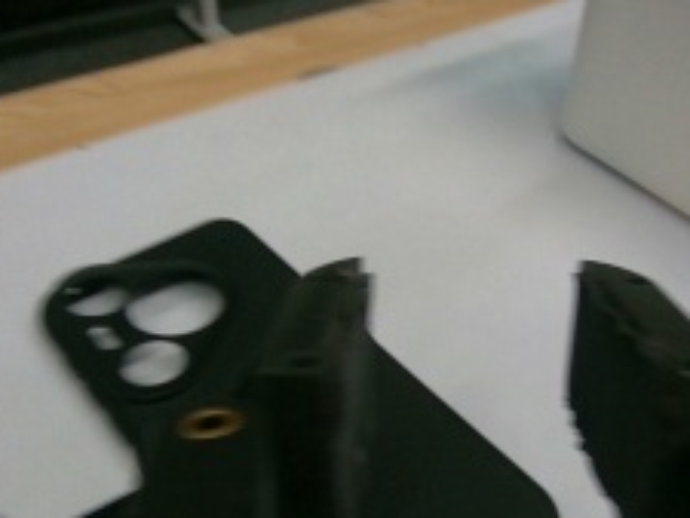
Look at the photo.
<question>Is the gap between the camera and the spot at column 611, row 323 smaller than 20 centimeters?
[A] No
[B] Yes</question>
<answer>[B]</answer>
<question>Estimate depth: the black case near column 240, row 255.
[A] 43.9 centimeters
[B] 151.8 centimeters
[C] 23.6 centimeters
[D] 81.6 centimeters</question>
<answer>[C]</answer>
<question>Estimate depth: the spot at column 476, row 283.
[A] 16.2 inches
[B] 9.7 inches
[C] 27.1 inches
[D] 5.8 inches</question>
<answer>[B]</answer>
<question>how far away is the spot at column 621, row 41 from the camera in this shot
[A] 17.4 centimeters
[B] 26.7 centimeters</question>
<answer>[B]</answer>
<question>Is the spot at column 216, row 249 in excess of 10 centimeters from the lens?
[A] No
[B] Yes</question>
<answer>[B]</answer>
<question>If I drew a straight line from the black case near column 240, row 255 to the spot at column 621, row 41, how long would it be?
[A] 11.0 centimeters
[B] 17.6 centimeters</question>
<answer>[B]</answer>
